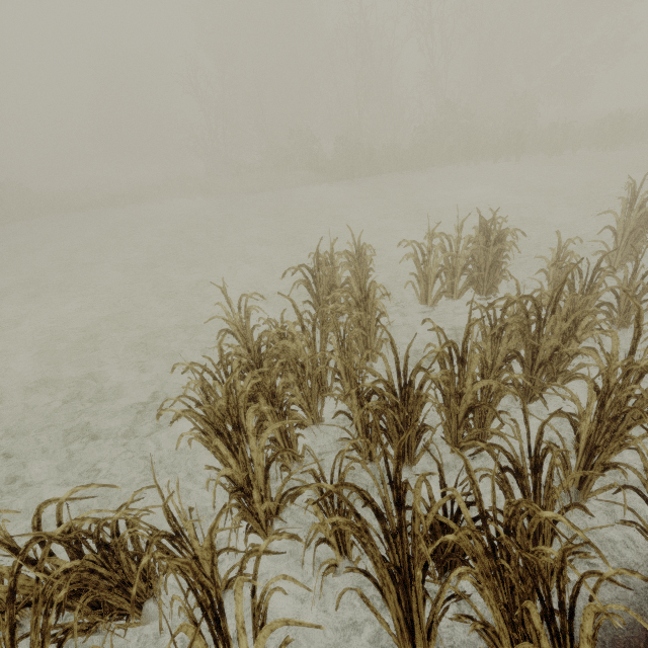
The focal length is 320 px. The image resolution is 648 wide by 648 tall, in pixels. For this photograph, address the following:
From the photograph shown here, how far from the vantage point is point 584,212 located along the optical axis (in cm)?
1057

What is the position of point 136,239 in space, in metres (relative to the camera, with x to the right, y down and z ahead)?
(-9.73, -4.38, 16.78)

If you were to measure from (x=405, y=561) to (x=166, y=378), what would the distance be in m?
5.36

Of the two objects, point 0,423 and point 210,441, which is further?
point 0,423

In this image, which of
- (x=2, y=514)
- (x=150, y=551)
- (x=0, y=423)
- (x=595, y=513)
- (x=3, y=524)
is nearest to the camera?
(x=150, y=551)

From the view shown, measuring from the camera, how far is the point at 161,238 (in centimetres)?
1614

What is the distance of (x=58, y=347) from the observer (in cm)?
789

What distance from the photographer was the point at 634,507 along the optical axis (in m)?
3.06

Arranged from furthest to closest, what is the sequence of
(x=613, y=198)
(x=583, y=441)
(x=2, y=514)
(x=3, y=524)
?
(x=613, y=198) > (x=2, y=514) > (x=583, y=441) > (x=3, y=524)

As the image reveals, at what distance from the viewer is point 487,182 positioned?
16.5 m

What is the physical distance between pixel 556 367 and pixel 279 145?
34520 millimetres

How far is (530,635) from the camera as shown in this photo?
74.5 inches

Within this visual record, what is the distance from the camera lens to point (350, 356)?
170 inches

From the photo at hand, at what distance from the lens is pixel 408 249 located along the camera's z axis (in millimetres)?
10055

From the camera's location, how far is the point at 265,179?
24.0 meters

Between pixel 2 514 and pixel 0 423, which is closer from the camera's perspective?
pixel 2 514

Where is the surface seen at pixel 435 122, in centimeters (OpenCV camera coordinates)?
(864, -1560, 2502)

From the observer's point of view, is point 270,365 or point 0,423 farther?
point 0,423

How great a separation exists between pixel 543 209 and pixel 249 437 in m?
13.2

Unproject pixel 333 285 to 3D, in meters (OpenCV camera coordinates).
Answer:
(0.18, -0.71, 5.91)

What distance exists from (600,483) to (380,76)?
110 feet
